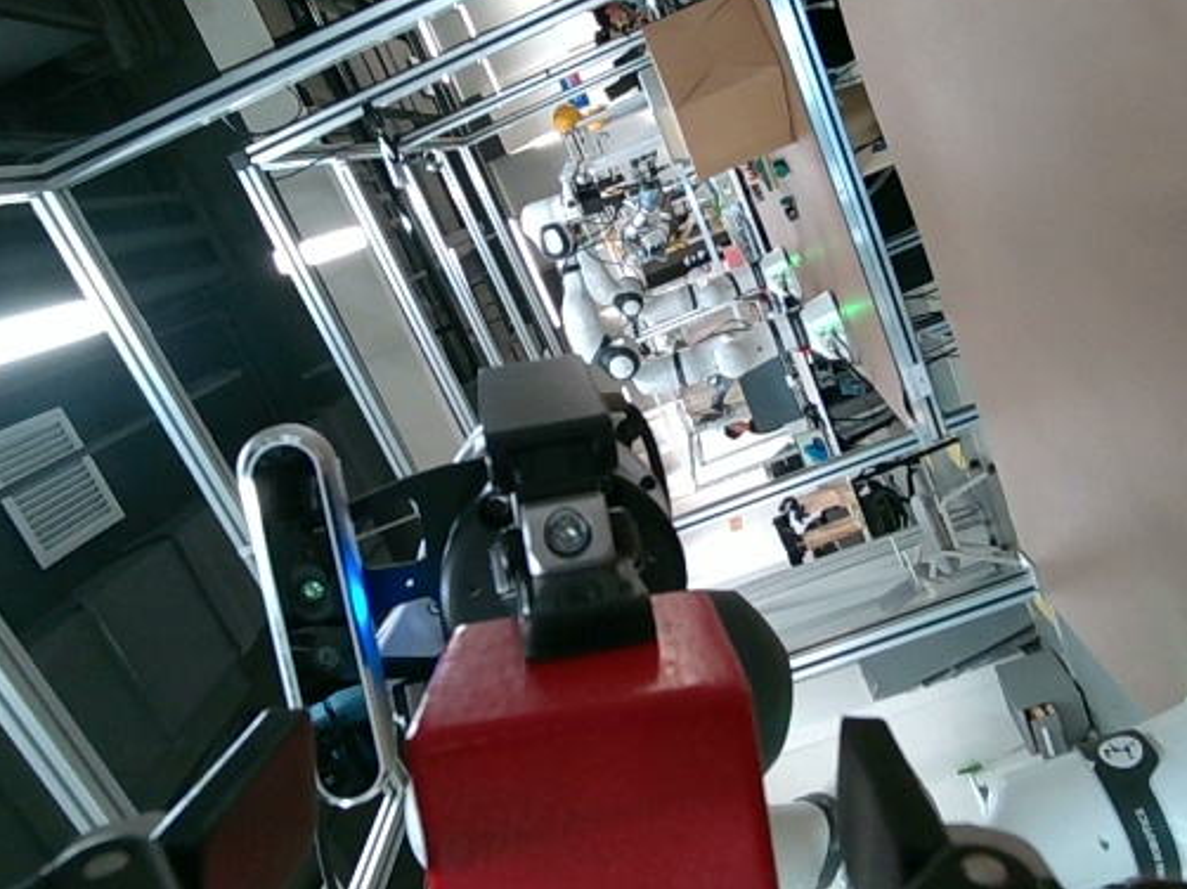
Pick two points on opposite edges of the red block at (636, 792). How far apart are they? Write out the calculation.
Real span ≈ 4.8 cm
Endpoints: (425, 822), (759, 775)
Span in pixels = sqrt((759 - 425)^2 + (822 - 775)^2) = 337 px
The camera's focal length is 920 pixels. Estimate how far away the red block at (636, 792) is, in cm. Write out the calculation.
Distance = focal length * real span / span in pixels = 920 * 4.8 / 337 = 13.1 cm
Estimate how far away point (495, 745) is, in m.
0.129
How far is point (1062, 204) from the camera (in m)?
0.796
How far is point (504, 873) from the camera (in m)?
0.131
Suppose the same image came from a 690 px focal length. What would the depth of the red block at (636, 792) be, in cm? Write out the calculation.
Distance = focal length * real span / span in pixels = 690 * 4.8 / 337 = 9.8 cm
